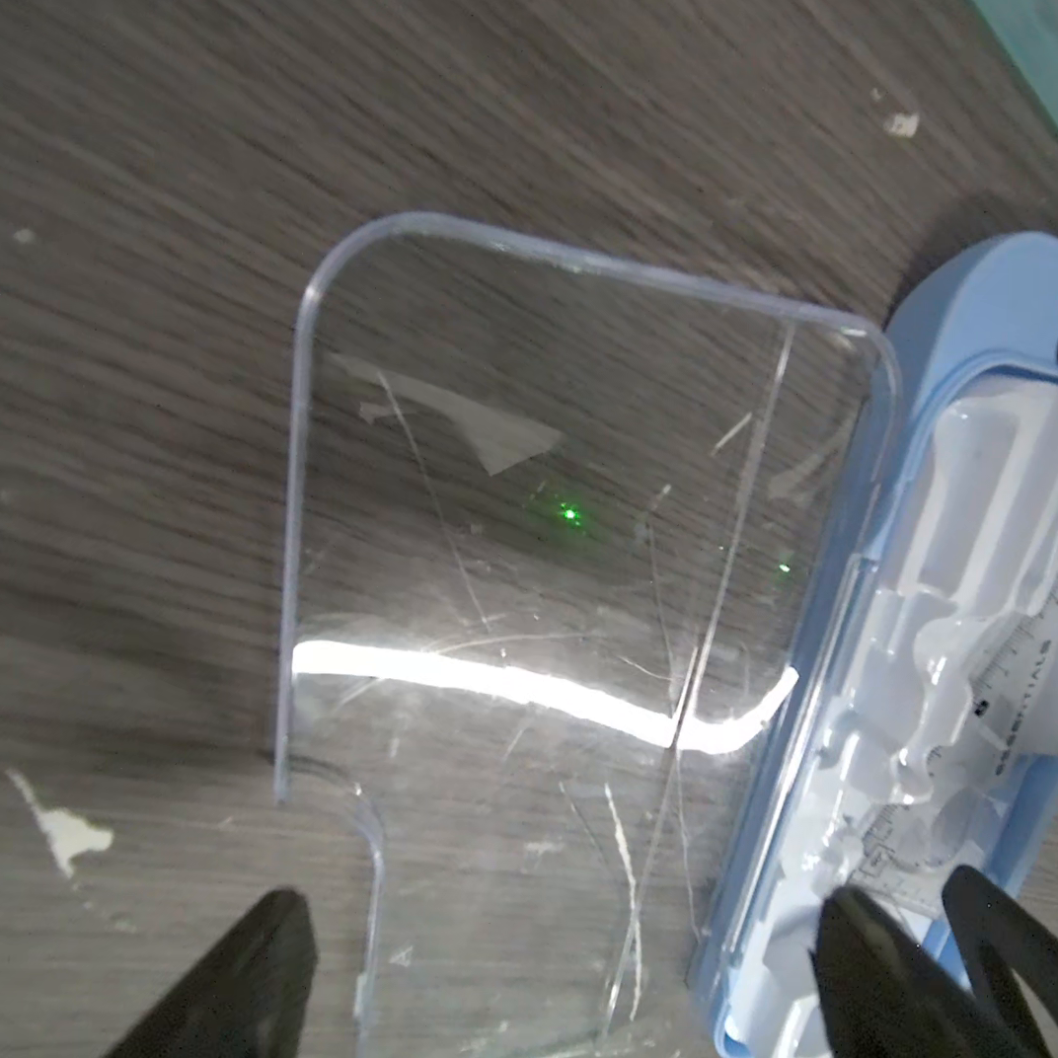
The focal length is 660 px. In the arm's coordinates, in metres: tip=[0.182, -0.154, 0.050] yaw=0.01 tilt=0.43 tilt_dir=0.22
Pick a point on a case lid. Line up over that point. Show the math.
Case lid: pixel (589, 442)
Where the gripper would land: (463, 767)
Error right in the image ≈ 0.026 m
Error up in the image ≈ 0.058 m
Image right, in the arm's axes = (cos(yaw), sin(yaw)) = (cos(0.01), sin(0.01)) = (1.000, 0.010)
Image up, in the arm's axes = (-sin(yaw), cos(yaw)) = (-0.010, 1.000)
Move = error right × image right + error up × image up = 0.026 × (1.000, 0.010) + 0.058 × (-0.010, 1.000) = (0.025, 0.058) m
Target = tip + move = (0.182, -0.154) + (0.025, 0.058) = (0.207, -0.096) m
Length of the move = √(0.025² + 0.058²) = 0.063 m
Already lined up (within 0.02 m)? 0.063 ≥ 0.02, so no
